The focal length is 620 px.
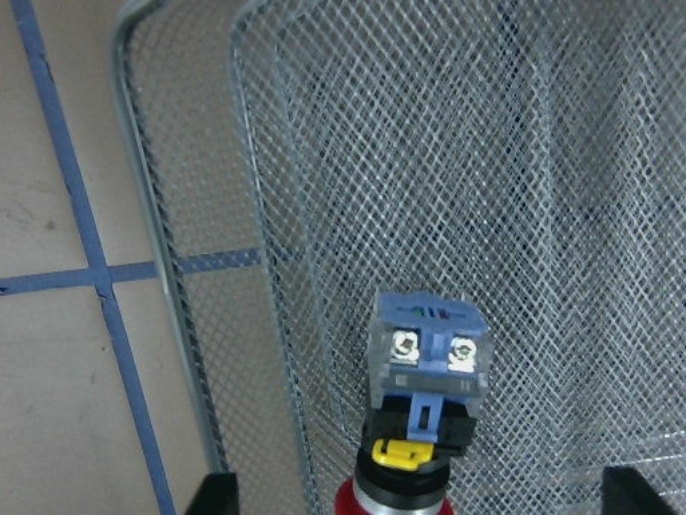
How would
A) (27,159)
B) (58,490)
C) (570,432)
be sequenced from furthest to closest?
1. (58,490)
2. (570,432)
3. (27,159)

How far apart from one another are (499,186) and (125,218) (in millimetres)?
202

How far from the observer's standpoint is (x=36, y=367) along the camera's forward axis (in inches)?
14.85

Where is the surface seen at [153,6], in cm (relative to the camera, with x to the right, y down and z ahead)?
(-4.5, -5.9, 14.9)

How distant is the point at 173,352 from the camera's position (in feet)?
1.226

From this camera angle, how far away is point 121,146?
1.089 ft

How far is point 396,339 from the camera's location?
0.706 ft

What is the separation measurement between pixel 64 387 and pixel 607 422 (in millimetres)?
325

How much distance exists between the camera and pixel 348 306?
0.350 metres

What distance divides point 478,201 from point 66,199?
220mm

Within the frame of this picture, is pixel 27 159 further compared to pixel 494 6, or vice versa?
pixel 27 159

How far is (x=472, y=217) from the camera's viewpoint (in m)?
0.322

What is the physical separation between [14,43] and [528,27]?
25.2 cm

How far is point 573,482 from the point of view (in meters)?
0.374

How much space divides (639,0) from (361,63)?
0.138m

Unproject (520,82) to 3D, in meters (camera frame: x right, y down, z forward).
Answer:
(0.087, -0.086, 0.303)

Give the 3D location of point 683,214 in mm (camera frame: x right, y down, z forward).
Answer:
(185, -23, 330)

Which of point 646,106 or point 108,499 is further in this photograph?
point 108,499

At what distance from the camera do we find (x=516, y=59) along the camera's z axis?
300 mm

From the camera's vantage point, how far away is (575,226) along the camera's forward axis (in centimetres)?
32.7

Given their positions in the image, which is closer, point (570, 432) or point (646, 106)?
point (646, 106)

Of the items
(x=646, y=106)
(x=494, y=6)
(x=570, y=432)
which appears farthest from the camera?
(x=570, y=432)

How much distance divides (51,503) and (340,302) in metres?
0.239
